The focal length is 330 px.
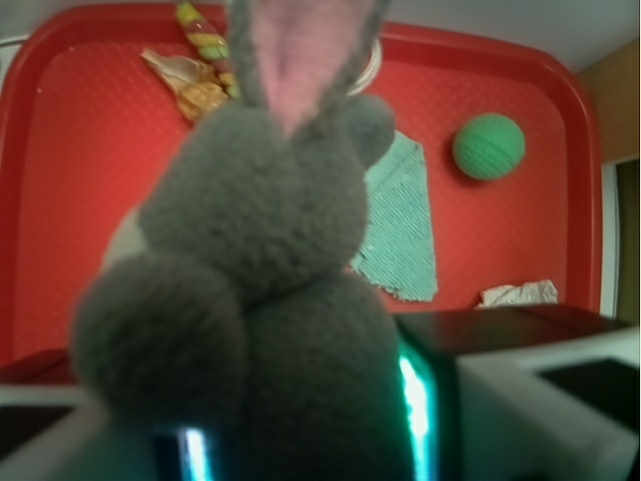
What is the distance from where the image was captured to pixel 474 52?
8.45 inches

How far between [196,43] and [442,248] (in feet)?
0.664

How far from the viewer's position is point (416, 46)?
8.39 inches

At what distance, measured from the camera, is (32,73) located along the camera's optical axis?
0.201 meters

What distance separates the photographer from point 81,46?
20.8cm

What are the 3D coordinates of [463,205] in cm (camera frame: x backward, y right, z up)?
(-22.0, 10.7, 2.7)

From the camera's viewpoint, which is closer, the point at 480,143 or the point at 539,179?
the point at 480,143

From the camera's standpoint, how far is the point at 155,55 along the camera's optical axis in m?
0.202

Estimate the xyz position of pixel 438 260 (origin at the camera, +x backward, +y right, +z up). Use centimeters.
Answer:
(-21.8, 8.9, -1.0)

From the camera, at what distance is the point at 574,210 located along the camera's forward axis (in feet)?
0.730

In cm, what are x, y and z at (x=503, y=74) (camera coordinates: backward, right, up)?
(-22.4, 14.2, 12.2)

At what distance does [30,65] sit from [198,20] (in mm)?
120

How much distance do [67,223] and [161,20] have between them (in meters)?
0.143

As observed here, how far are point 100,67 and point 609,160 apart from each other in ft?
1.156

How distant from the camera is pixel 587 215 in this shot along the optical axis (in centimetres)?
21.5

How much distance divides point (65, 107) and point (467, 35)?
0.276 m

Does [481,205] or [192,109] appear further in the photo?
[481,205]

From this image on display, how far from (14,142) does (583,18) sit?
1.223ft

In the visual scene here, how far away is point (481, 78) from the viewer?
224mm

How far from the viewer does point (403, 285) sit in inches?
8.14

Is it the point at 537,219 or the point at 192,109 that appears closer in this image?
the point at 192,109
